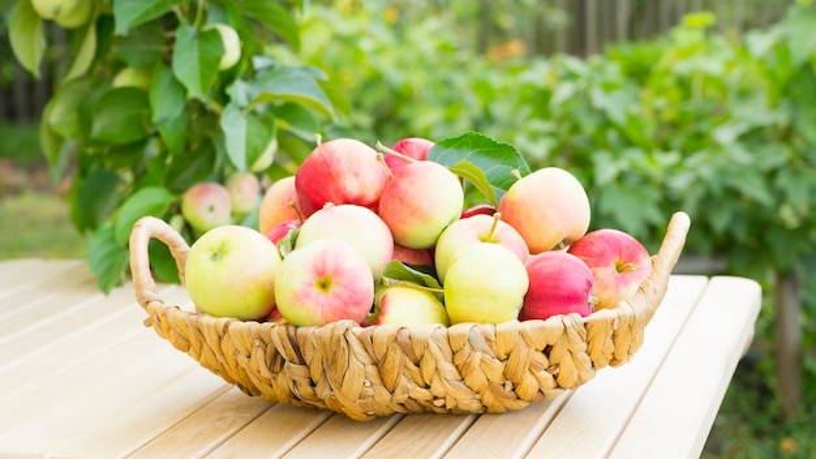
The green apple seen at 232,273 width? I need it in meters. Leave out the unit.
0.067

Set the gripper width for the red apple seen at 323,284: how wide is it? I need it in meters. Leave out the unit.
0.066

